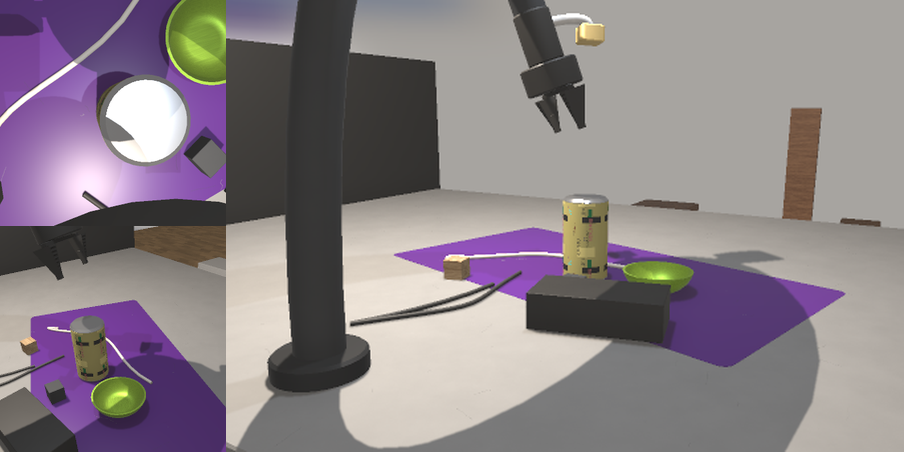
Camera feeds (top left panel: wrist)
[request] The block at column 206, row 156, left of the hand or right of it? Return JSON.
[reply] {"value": "right"}
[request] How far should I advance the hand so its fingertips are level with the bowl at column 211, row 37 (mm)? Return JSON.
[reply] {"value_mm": 242}
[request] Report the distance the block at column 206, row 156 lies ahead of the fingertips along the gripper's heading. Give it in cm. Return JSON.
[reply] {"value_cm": 17.7}
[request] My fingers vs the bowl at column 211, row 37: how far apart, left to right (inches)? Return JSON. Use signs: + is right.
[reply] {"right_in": 3.8}
